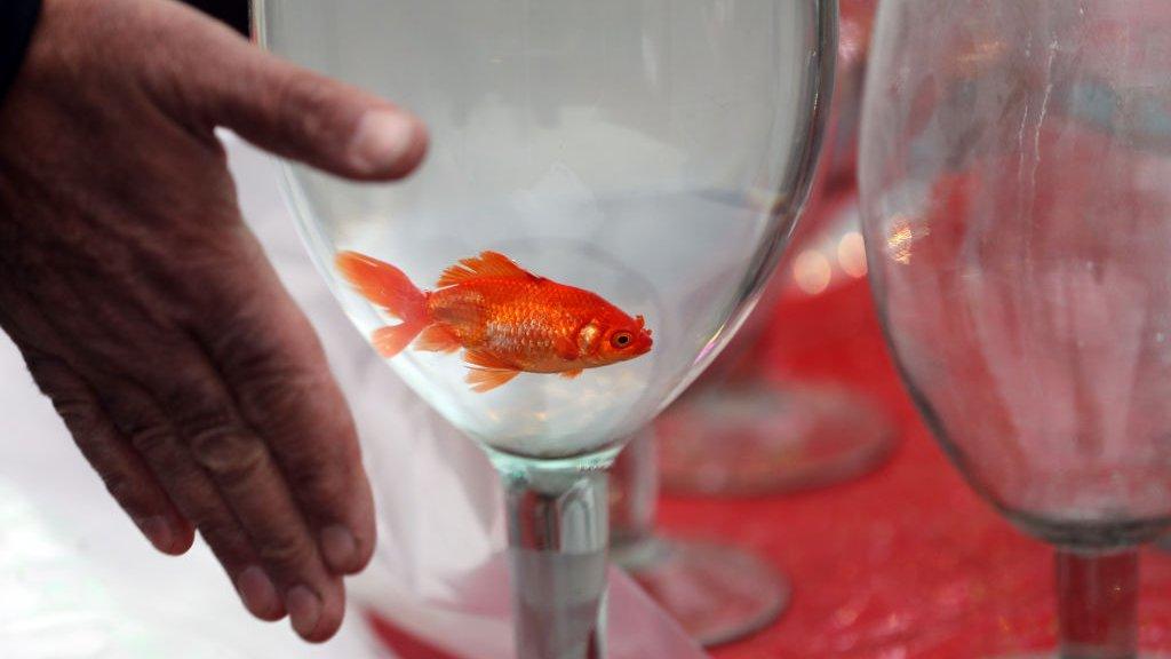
Question: need distance the orange fish at (498, 318) to the glass foot at (771, 438)
Answer: 57.7 cm

Question: Could you work out the distance between pixel (586, 431) and pixel (908, 199)?
Answer: 12.1 cm

Question: What's the range from the camera to the glass foot at (771, 438)?
Answer: 111.5 cm

Question: Give the 3D distance separating pixel (732, 10) and pixel (589, 245).
Answer: 6.2 cm

Question: From where the camera stands, is the orange fish at (498, 318) or pixel (908, 199) closer?
Answer: the orange fish at (498, 318)

